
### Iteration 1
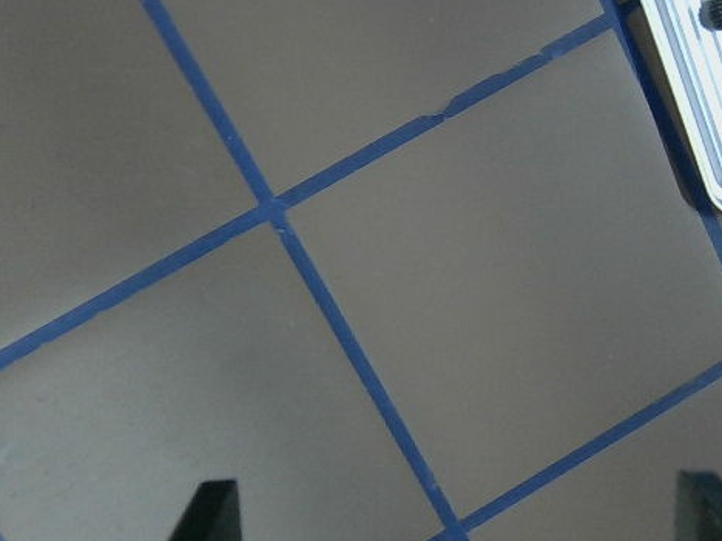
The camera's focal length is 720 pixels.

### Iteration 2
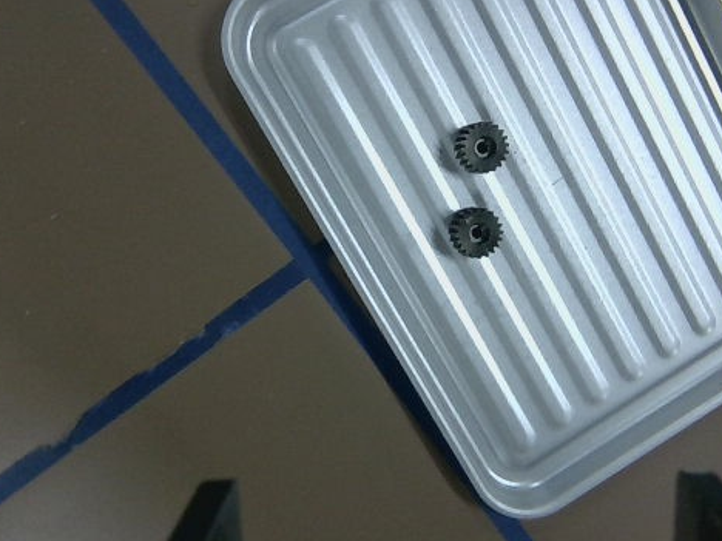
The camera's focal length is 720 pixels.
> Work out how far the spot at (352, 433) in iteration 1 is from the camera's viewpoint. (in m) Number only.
0.46
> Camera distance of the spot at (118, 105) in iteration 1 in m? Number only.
0.41
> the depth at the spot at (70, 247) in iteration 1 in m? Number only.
0.42
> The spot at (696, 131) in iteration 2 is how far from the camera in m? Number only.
0.31
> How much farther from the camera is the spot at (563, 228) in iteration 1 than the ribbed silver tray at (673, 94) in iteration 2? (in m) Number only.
0.14
